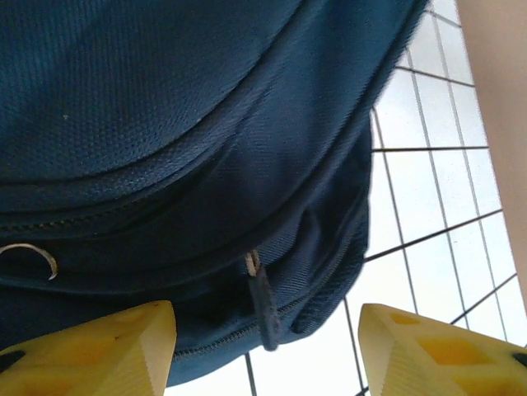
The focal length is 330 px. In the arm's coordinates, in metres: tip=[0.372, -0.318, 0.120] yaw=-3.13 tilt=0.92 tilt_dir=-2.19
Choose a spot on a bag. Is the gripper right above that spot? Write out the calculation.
Bag: pixel (185, 144)
Going straight down, the gripper lands at: (228, 312)
Gap right in the image: about -0.032 m
Gap up in the image: about 0.041 m
Image right, in the arm's axes = (cos(yaw), sin(yaw)) = (cos(-3.13), sin(-3.13)) = (-1.000, -0.012)
Image up, in the arm's axes = (-sin(yaw), cos(yaw)) = (0.012, -1.000)
Move = gap right * image right + gap up * image up = -0.032 * (-1.000, -0.012) + 0.041 * (0.012, -1.000) = (0.032, -0.041) m
New position = tip + move = (0.372, -0.318) + (0.032, -0.041) = (0.404, -0.359) m
Length of the move = sqrt(0.032^2 + (-0.041)^2) = 0.052 m
Lined up (within 0.02 m)? 0.052 >= 0.02, so no
